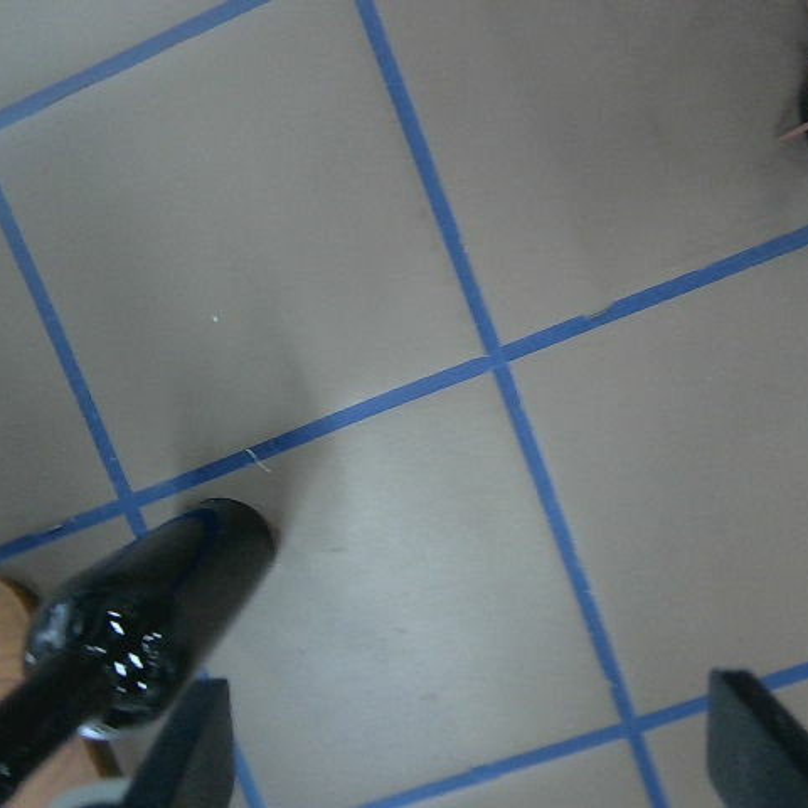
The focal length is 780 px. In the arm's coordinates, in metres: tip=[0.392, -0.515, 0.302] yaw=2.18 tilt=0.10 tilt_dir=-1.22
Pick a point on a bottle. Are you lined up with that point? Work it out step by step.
Bottle: at (120, 638)
Going straight down, the gripper lands at: (478, 468)
Offset right in the image ≈ -0.139 m
Offset up in the image ≈ -0.042 m
Image right, in the arm's axes = (cos(yaw), sin(yaw)) = (cos(2.18), sin(2.18)) = (-0.572, 0.820)
Image up, in the arm's axes = (-sin(yaw), cos(yaw)) = (-0.820, -0.572)
Move = offset right · image right + offset up · image up = -0.139 · (-0.572, 0.820) + (-0.042) · (-0.820, -0.572) = (0.114, -0.090) m
Target = tip + move = (0.392, -0.515) + (0.114, -0.090) = (0.506, -0.605) m
Distance to move = √(0.114² + (-0.090)²) = 0.145 m
Lined up (within 0.02 m)? 0.145 ≥ 0.02, so no
